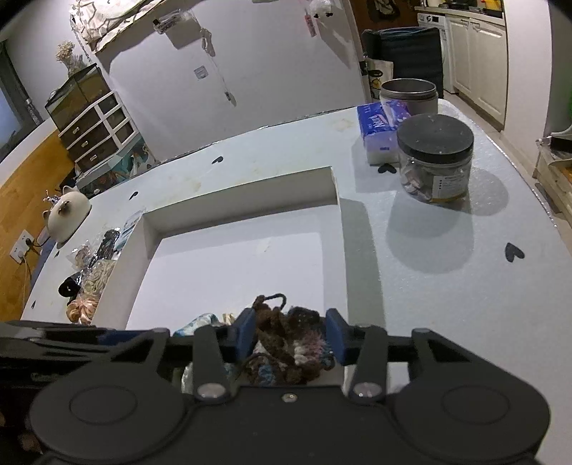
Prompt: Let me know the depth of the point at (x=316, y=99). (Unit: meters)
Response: around 1.067 meters

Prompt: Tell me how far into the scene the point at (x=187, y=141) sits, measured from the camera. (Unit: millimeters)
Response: around 1252 millimeters

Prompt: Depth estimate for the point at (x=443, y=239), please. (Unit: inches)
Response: around 10.3 inches

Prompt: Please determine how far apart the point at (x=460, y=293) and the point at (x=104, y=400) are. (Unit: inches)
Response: around 10.7 inches

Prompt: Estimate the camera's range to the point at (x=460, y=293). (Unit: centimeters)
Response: around 21.9 centimeters

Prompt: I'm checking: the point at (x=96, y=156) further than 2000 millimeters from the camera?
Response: no

